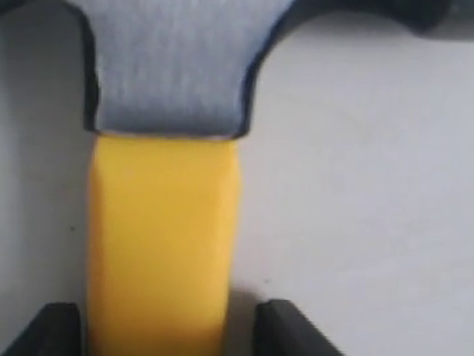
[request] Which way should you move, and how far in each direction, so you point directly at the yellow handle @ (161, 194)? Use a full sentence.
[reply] The in-plane displacement between the gripper axis and the yellow handle @ (161, 194) amounts to 2 millimeters to the left and 36 millimeters up.
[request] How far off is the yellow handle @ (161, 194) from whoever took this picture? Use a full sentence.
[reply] The yellow handle @ (161, 194) is at a depth of 97 millimeters.
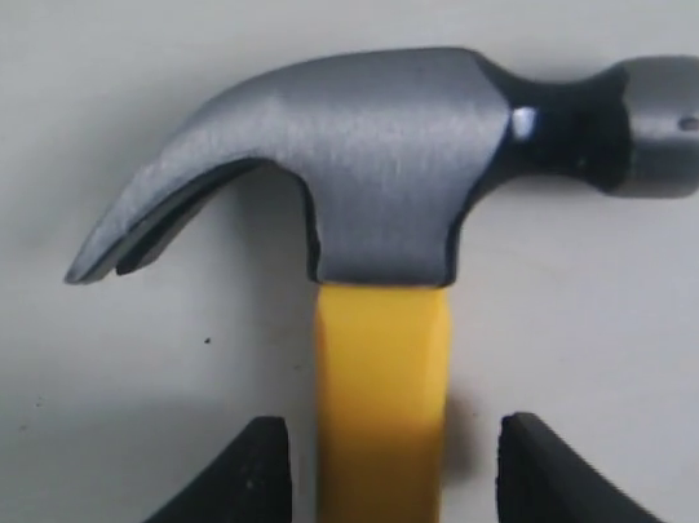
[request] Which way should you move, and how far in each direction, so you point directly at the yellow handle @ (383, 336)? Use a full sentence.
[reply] The in-plane displacement between the gripper axis and the yellow handle @ (383, 336) amounts to 2 millimeters to the left and 28 millimeters up.
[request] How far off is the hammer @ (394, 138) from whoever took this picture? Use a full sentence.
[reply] The hammer @ (394, 138) is at a depth of 99 millimeters.
